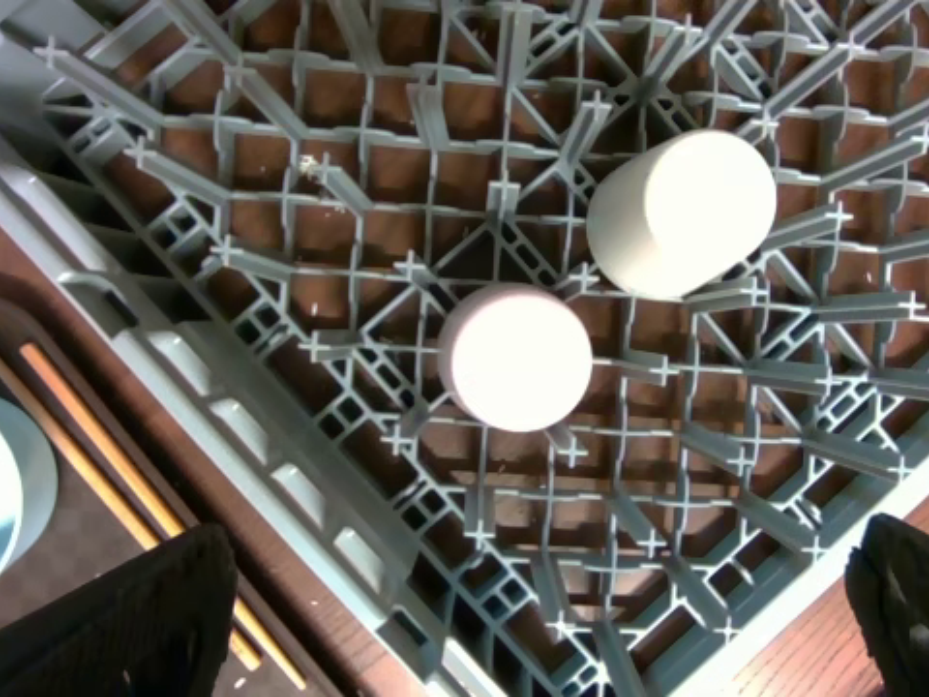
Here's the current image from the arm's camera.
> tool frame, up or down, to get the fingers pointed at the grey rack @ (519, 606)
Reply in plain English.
It's down in the gripper's frame.
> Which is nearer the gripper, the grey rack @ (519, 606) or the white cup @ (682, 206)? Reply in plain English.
The nearer one: the white cup.
